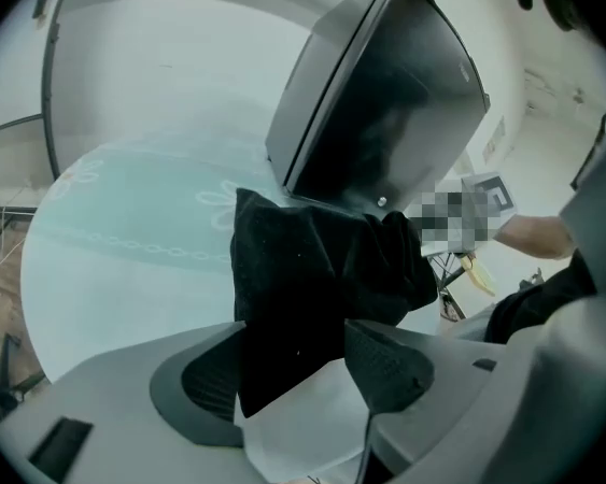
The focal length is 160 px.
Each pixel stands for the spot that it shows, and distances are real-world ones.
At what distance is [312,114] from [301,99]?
0.308 feet

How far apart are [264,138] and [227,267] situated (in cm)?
67.9

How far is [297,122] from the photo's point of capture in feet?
0.893

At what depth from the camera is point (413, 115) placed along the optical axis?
209mm

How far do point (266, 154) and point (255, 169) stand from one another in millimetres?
155

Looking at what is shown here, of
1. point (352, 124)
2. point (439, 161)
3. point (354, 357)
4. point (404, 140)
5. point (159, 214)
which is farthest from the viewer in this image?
point (439, 161)

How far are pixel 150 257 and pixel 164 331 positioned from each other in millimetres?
83

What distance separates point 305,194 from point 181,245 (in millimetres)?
216

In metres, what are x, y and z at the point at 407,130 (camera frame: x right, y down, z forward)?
(0.191, -0.201, 0.231)

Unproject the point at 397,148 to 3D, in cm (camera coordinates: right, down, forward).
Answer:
(18.0, -17.5, 25.8)

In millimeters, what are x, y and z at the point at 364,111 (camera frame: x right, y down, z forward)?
(94, -198, 198)

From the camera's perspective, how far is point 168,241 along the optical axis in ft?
0.513

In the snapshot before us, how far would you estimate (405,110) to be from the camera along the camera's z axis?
20.1 cm

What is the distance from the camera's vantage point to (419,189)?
1.192 feet

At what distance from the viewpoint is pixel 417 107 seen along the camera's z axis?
0.197 m

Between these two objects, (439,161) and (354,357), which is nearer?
(354,357)

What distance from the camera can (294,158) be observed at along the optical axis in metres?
0.273

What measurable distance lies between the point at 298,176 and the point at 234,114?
0.637m

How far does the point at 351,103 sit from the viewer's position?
0.615ft

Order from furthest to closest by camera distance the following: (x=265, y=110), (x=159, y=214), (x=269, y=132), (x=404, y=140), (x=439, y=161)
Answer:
(x=265, y=110) → (x=269, y=132) → (x=439, y=161) → (x=404, y=140) → (x=159, y=214)

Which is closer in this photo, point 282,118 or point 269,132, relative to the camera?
point 282,118

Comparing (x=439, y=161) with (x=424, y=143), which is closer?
(x=424, y=143)

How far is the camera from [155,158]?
250 mm
